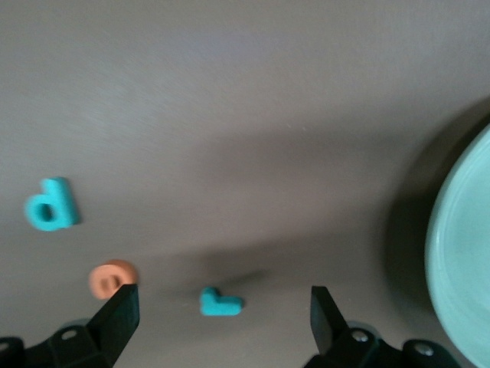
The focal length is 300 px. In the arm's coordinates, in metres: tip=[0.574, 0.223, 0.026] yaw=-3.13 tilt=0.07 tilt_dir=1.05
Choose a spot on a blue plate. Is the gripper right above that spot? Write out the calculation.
Blue plate: pixel (458, 237)
Going straight down, the gripper lands at: (231, 267)
Gap right in the image: about 0.138 m
Gap up in the image: about 0.023 m
Image right, in the arm's axes = (cos(yaw), sin(yaw)) = (cos(-3.13), sin(-3.13)) = (-1.000, -0.012)
Image up, in the arm's axes = (-sin(yaw), cos(yaw)) = (0.012, -1.000)
Move = gap right * image right + gap up * image up = 0.138 * (-1.000, -0.012) + 0.023 * (0.012, -1.000) = (-0.138, -0.025) m
Goal = tip + move = (0.574, 0.223) + (-0.138, -0.025) = (0.436, 0.198) m
Length of the move = sqrt((-0.138)^2 + (-0.025)^2) = 0.140 m
Lined up (within 0.02 m)? 0.140 >= 0.02, so no
